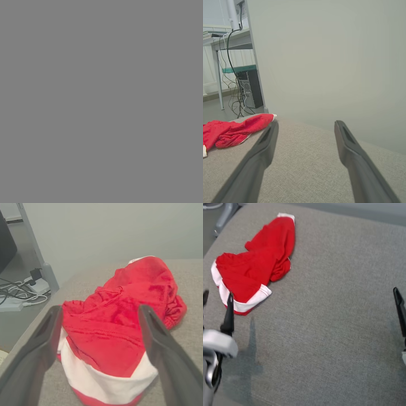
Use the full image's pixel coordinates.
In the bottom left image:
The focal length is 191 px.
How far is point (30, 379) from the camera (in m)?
0.067
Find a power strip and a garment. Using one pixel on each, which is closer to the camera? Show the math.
Power strip: pixel (11, 300), depth ≈ 110.0 cm
Garment: pixel (118, 332), depth ≈ 22.3 cm
Compare the depths: 22.3 < 110.0
Closer: garment
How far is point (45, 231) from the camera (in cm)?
75.0
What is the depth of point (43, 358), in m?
0.078
